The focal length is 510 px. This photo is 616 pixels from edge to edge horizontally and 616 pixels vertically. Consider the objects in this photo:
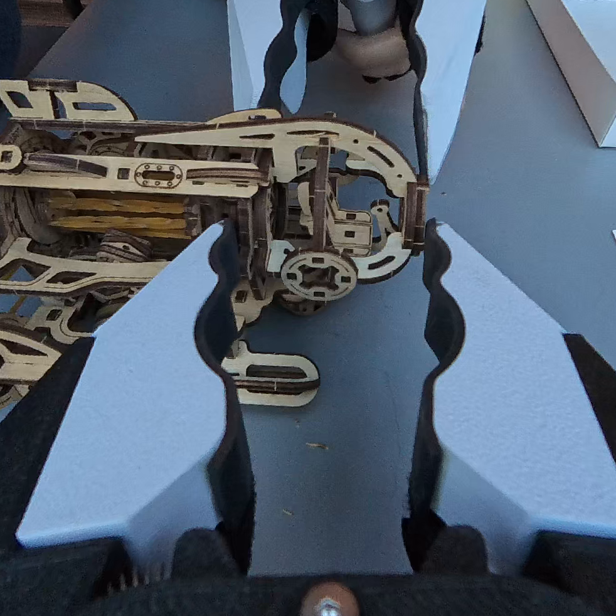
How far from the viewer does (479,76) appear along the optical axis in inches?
11.77

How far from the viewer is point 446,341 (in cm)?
10.5

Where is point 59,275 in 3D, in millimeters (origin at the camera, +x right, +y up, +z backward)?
(-71, 10, -150)

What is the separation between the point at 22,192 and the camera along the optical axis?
151 millimetres

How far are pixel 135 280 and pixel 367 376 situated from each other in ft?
0.29

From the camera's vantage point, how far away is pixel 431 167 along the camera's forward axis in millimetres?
155

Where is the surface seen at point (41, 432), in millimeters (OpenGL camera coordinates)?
(-39, -18, -78)

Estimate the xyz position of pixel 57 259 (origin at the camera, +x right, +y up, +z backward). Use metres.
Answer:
(-0.073, 0.015, -0.152)

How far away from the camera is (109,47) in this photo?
1.072 ft

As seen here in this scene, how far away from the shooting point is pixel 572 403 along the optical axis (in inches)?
3.04

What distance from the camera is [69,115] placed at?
15.2cm

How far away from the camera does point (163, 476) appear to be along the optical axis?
0.233 ft

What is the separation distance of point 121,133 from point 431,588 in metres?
0.15

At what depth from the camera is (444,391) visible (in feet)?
0.26
